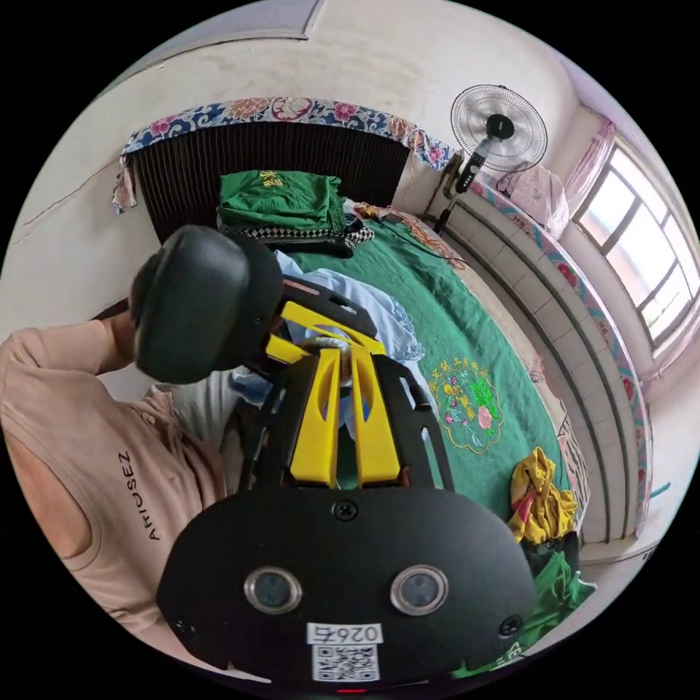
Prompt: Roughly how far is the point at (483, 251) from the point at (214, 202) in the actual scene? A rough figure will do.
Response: 191 centimetres.

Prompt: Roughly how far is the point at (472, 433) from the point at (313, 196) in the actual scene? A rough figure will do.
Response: 105 centimetres.

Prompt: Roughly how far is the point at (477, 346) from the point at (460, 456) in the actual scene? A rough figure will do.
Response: 45 centimetres.

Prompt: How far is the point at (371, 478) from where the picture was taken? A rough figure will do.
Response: 6 centimetres.

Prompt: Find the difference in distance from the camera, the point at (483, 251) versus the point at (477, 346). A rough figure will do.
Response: 63 centimetres.

